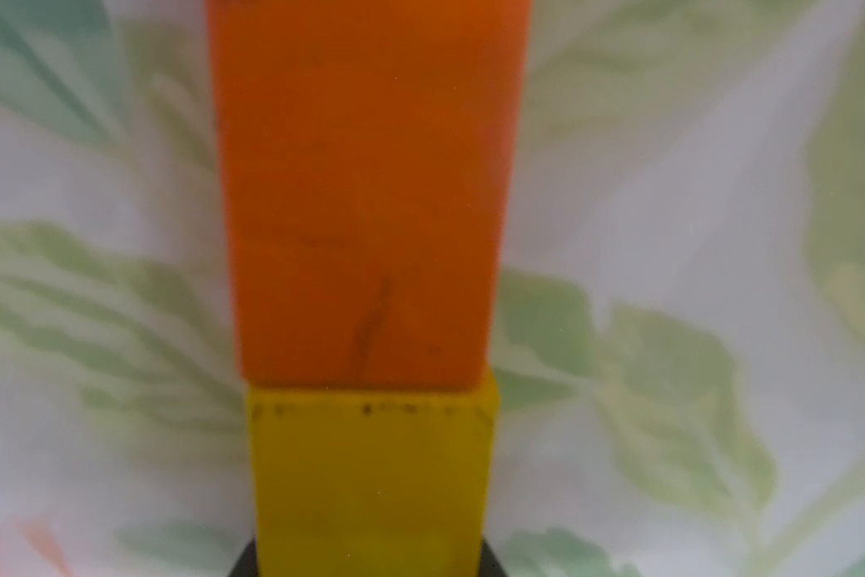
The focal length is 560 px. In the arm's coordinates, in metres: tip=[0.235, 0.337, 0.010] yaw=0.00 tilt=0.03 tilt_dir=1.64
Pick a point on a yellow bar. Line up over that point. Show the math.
Yellow bar: at (372, 539)
Where the gripper would land: (371, 546)
Gap right in the picture ≈ 0.000 m
Gap up in the picture ≈ 0.019 m
Picture right, in the arm's axes = (cos(yaw), sin(yaw)) = (cos(0.00), sin(0.00)) = (1.000, 0.000)
Picture up, in the arm's axes = (-sin(yaw), cos(yaw)) = (0.000, 1.000)
Move = gap right × picture right + gap up × picture up = 0.000 × (1.000, 0.000) + 0.019 × (0.000, 1.000) = (0.000, 0.019) m
Target = tip + move = (0.235, 0.337) + (0.000, 0.019) = (0.235, 0.356) m
Length of the move = √(0.000² + 0.019²) = 0.019 m
Lined up already (within 0.02 m)? 0.019 < 0.02, so yes
